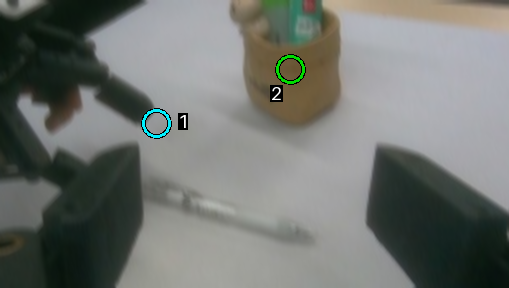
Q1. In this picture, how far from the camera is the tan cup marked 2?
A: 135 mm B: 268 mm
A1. B

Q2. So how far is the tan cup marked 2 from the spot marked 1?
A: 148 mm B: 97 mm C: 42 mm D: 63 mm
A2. A

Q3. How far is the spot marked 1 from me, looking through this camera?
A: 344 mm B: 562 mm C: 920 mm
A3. A

